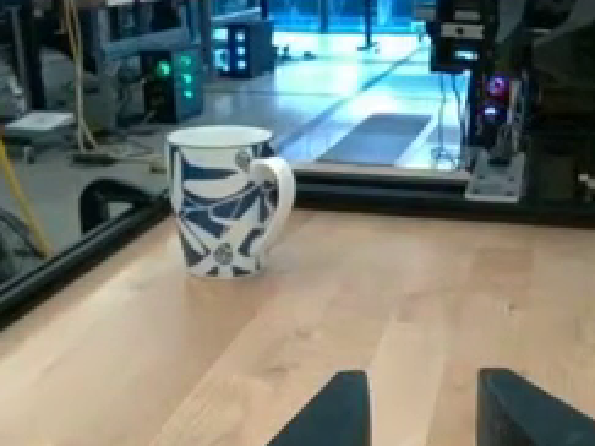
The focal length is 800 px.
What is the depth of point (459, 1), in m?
0.582
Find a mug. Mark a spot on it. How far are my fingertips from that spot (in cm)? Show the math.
Where the fingertips would meet: pixel (417, 395), depth: about 11.0 cm
Mug: pixel (231, 182), depth: about 59.3 cm
Forward = object depth - fingertip depth = 59.3 - 11.0 = 48.3 cm
Right of the fingertips: about -9.4 cm
Down from the fingertips: about -7.4 cm
Straight-line distance = sqrt(forward^2 + right^2 + down^2) = sqrt(48.3^2 + (-9.4)^2 + (-7.4)^2) = 49.8 cm
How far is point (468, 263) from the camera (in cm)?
65.7
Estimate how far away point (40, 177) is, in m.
3.594
